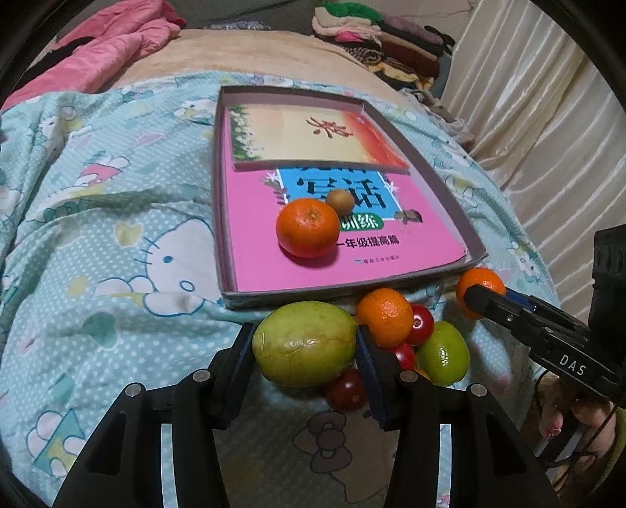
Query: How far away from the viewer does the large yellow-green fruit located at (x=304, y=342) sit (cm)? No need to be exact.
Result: The depth is 9 cm.
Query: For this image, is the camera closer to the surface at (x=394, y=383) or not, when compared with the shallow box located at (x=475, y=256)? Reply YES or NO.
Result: YES
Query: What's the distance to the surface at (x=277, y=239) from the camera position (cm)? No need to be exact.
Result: Its depth is about 17 cm.
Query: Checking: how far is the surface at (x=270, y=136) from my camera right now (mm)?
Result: Somewhere near 222 mm.
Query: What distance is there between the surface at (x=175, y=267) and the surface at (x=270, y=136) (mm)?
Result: Looks like 165 mm.
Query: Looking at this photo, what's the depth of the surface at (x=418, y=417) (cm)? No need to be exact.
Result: 6 cm from the camera.
